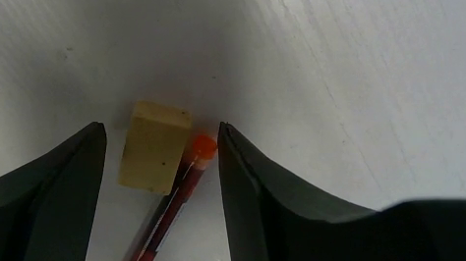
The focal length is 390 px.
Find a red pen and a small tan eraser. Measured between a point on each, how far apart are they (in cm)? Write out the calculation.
Red pen: pixel (195, 160), depth ≈ 15.4 cm
Small tan eraser: pixel (158, 133), depth ≈ 14.0 cm
Offset in the image plane ≈ 1.8 cm
Depth offset = 15.4 - 14.0 = 1.4 cm
Straight-line distance = √(offset in the image plane² + depth offset²) = √(1.8² + 1.4²) = 2.3 cm
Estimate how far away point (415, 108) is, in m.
0.147
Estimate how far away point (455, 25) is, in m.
0.133
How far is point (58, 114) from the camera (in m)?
0.152
